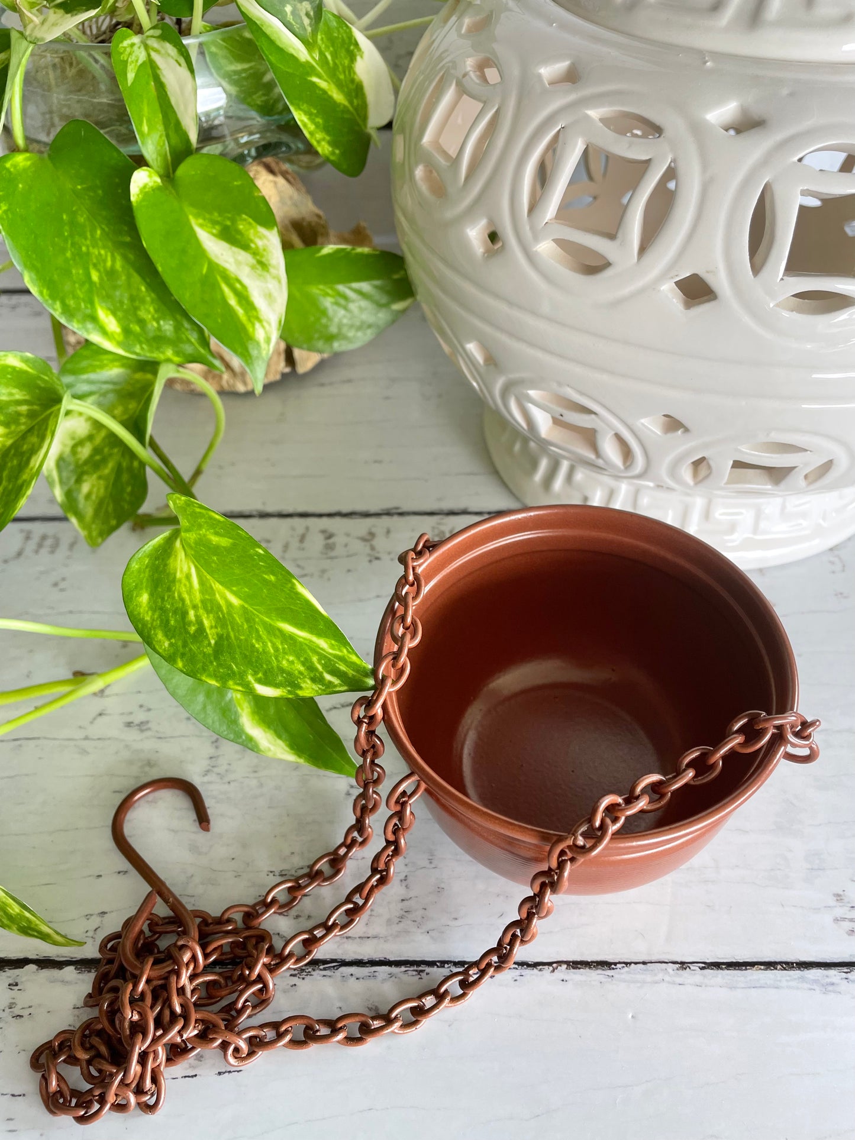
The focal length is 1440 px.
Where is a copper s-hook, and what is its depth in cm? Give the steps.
Position in the image: (152, 872)
Edge pixels: (149, 975), (163, 777)
Apparent span = √((163 − 149)² + (975 − 777)²) = 198 px
Actual span ≈ 6.3 cm
Distance from the camera = focal length × actual span / apparent span = 1440 × 6.3 / 198 = 45.8 cm
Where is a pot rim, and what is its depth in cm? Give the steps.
Position in the image: (617, 840)
Edge pixels: (388, 727), (791, 645)
Apparent span = √((791 − 388)² + (727 − 645)²) = 411 px
Actual span ≈ 11.5 cm
Distance from the camera = focal length × actual span / apparent span = 1440 × 11.5 / 411 = 40.3 cm
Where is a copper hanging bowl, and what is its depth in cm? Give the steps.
Position in the image: (581, 684)
Edge pixels: (397, 746), (780, 623)
Apparent span = √((780 − 397)² + (746 − 623)²) = 402 px
Actual span ≈ 13.6 cm
Distance from the camera = focal length × actual span / apparent span = 1440 × 13.6 / 402 = 48.7 cm
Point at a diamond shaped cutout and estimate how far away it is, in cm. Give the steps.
Position in the image: (451, 123)
Edge pixels: (436, 156), (464, 91)
Apparent span = √((464 − 436)² + (156 − 91)²) = 71 px
Actual span ≈ 2.4 cm
Distance from the camera = focal length × actual span / apparent span = 1440 × 2.4 / 71 = 48.7 cm
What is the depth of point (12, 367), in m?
0.460
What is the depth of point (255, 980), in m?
0.428
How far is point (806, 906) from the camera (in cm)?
45.8
